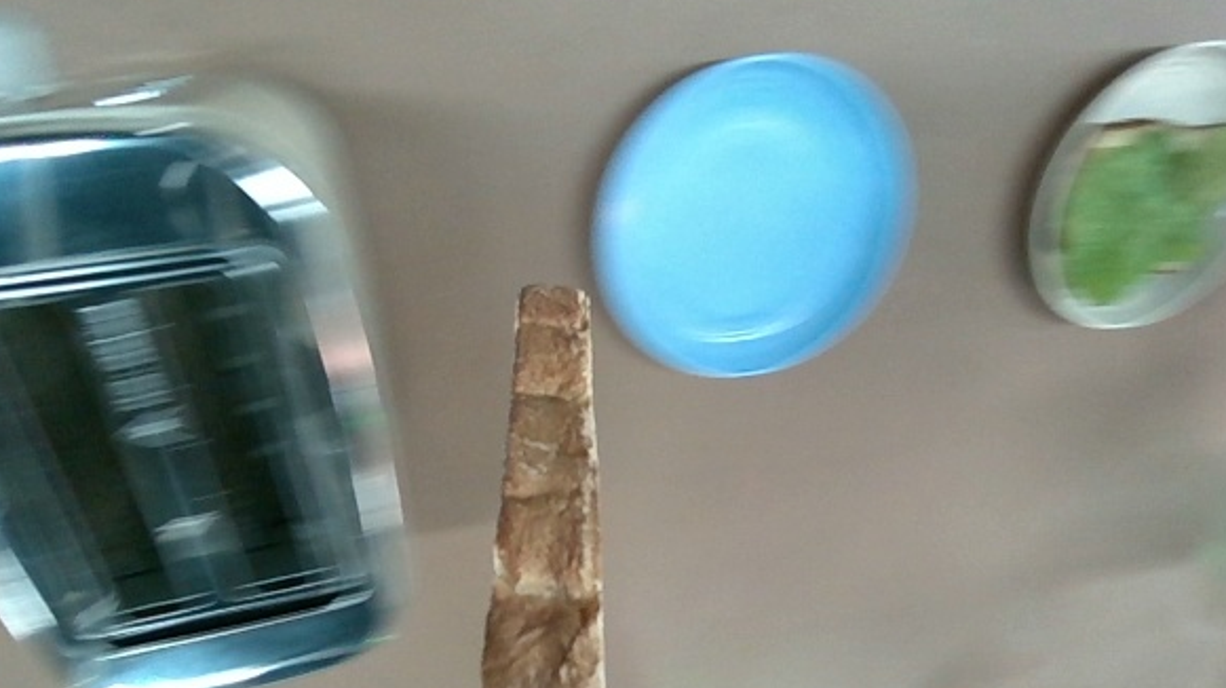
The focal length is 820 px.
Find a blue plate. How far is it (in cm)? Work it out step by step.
Position in the image: (758, 193)
Endpoints: (754, 58), (754, 372)
Size in pixels = 372 - 58 = 314 px
Physical size ≈ 19.5 cm
Depth = focal length * physical size / size in pixels = 820 * 19.5 / 314 = 50.9 cm
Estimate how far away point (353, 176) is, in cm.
44.8
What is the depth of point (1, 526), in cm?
30.2
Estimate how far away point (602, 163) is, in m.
0.48
